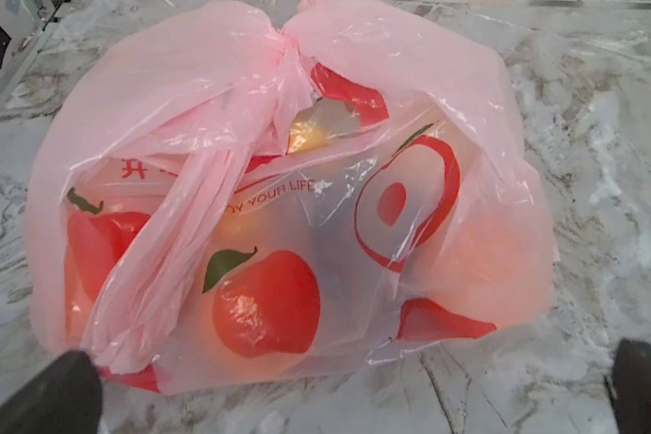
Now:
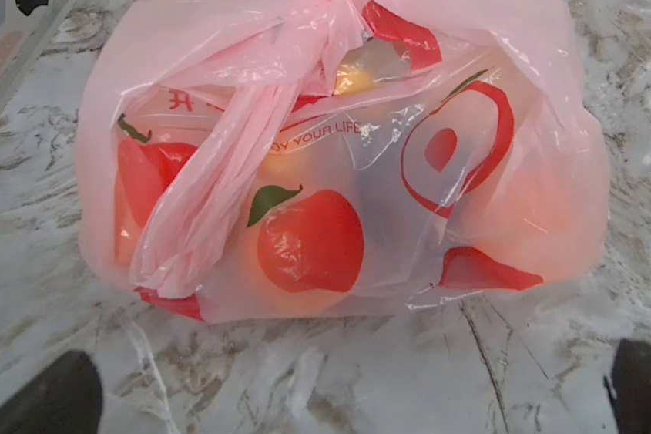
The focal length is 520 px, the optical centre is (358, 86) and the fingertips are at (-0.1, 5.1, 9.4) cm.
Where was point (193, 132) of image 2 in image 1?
[146, 199]
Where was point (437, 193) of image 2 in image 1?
[388, 248]
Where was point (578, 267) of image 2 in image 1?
[529, 312]
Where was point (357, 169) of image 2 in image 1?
[312, 227]
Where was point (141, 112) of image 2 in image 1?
[92, 183]
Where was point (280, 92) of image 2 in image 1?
[232, 156]
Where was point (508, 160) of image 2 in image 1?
[455, 212]
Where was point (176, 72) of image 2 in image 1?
[127, 143]
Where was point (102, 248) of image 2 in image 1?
[53, 325]
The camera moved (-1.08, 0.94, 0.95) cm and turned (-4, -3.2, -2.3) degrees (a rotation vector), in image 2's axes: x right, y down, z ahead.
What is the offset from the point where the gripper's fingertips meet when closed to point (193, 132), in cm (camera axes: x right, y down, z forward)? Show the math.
In image 1: (146, 199)
Lens distortion: small, but non-square pixels can throw off triangulation
Depth by eye ≈ 25.9 cm
Right of the camera ≈ -8.2 cm
Down from the camera ≈ 2.1 cm
From the fingertips = (right, down, depth) - fingertips = (-8.2, 2.1, 25.9) - (-0.1, 5.1, 9.4) = (-8.1, -3.0, 16.5) cm
If I closed now, would that point be between the fingertips? no
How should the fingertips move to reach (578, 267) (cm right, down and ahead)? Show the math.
In image 1: (529, 312)
Lens distortion: small
With the camera's turn undone = (529, 312) rotated by (4, 3.2, 2.3) degrees = (548, 281)
Parallax in x = 548 - 578 = -30 px
Pixels from centre = 548 - 358 = 190 px
Depth = (focal length * move right - pixels from centre * move ahead) / parallax = (520 * (-1.08) - 190 * 0.95) / (-30) = (-561.6 - 180.5) / (-30) = -742.1 / (-30) = 24.7 cm
Right of the camera ≈ 10.4 cm
Down from the camera ≈ 8.0 cm
From the fingertips = (right, down, depth) - fingertips = (10.4, 8.0, 24.7) - (-0.1, 5.1, 9.4) = (10.5, 2.9, 15.3) cm
If I closed now, would that point be between the fingertips? no
